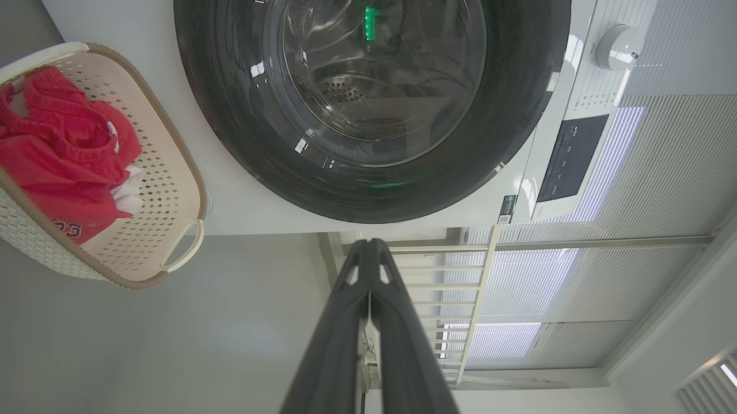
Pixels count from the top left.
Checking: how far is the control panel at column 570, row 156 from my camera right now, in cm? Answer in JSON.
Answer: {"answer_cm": 45.8}
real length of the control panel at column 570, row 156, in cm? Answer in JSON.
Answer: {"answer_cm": 14.6}
